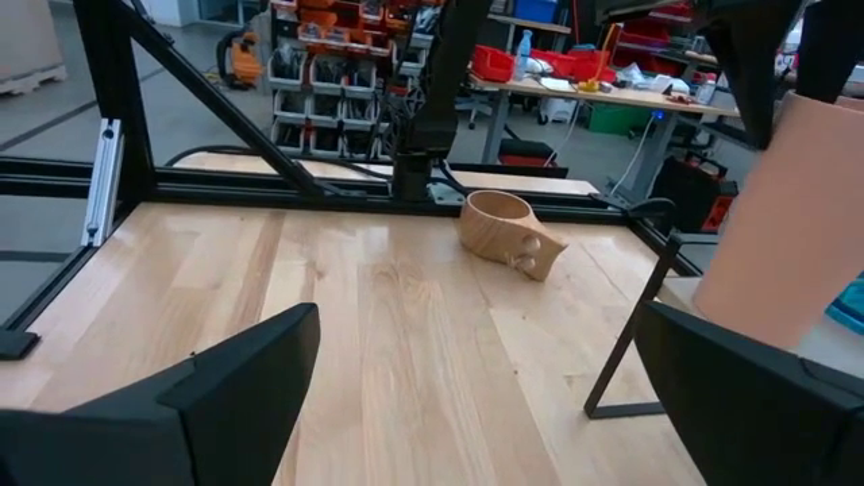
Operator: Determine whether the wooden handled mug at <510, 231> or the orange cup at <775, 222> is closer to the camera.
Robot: orange cup
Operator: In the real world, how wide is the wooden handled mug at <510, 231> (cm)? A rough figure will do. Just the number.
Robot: 9
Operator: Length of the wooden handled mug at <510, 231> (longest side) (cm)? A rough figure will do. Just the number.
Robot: 13
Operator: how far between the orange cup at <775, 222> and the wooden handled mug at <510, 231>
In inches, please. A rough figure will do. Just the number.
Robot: 12
